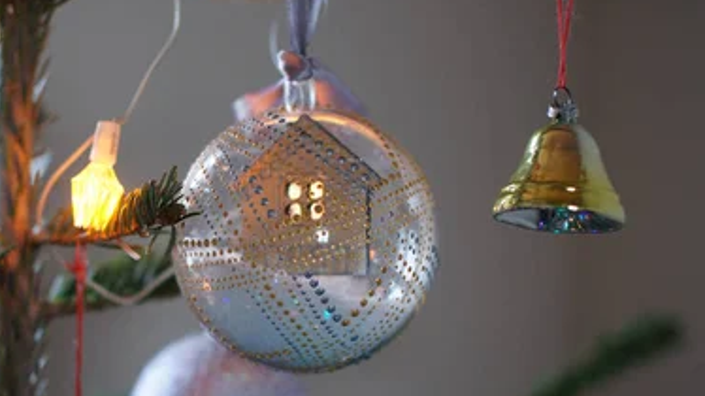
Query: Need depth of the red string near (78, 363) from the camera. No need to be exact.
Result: It's about 24 inches away.
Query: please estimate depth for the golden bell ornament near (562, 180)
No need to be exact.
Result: 23 inches.
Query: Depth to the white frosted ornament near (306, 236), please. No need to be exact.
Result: The white frosted ornament near (306, 236) sits about 21 inches away.
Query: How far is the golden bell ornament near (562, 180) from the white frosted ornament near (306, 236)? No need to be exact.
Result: Approximately 4 inches.
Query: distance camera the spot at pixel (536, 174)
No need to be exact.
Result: The spot at pixel (536, 174) sits about 23 inches away.
